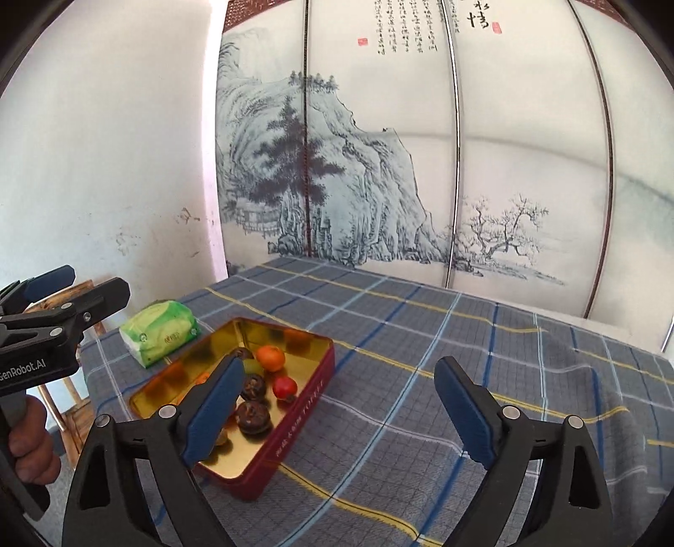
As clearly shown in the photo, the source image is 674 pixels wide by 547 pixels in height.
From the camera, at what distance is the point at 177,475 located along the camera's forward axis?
4.0cm

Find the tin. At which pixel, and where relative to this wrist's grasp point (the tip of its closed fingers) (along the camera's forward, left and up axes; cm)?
[303,404], offset (12.9, 3.8, -9.3)

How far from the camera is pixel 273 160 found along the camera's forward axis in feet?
2.834

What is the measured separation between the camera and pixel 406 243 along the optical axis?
781 mm

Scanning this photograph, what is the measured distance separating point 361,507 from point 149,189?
1.205 metres

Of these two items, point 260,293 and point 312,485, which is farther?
point 260,293

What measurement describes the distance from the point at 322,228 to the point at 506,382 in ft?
2.424

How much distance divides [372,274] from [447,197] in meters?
0.318

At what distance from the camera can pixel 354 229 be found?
0.840 metres

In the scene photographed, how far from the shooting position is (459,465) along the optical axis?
0.199m

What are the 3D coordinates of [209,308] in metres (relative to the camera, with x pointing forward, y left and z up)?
(0.527, 0.285, -0.052)

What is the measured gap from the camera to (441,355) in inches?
15.08

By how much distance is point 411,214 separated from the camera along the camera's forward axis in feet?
2.438

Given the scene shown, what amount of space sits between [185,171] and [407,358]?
1165 millimetres

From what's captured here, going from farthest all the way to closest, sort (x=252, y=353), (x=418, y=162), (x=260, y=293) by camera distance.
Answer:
(x=418, y=162) → (x=260, y=293) → (x=252, y=353)

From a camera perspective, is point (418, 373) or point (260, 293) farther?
point (260, 293)

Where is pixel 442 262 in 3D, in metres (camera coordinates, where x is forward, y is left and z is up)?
(0.750, -0.319, 0.067)

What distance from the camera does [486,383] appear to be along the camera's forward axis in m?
0.311
